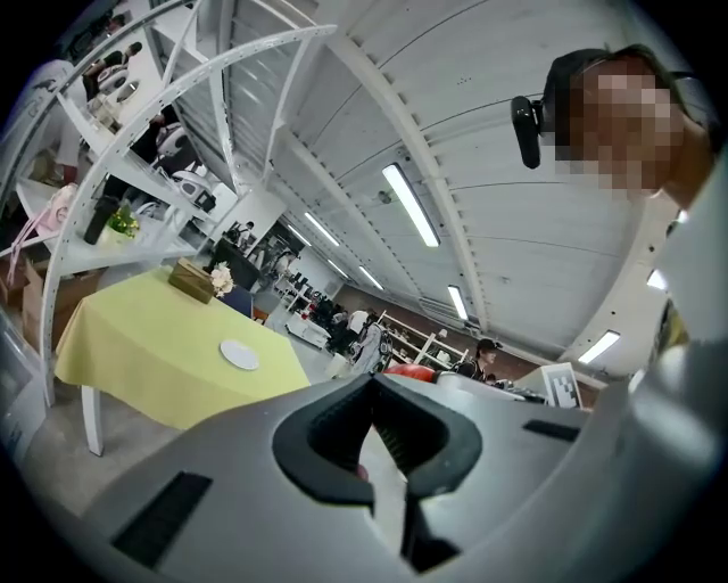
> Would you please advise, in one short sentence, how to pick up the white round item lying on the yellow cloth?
Please grip it gently by its rim and keep it level as you lift it.
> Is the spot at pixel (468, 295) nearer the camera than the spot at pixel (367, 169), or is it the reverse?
That would be the spot at pixel (367, 169).
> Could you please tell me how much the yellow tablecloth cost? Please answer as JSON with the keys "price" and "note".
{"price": null, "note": "I'm sorry, but the price can't be told from the photo."}
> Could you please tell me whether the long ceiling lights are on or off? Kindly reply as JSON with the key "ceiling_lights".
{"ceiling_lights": "on"}
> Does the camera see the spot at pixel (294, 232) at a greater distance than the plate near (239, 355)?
Yes
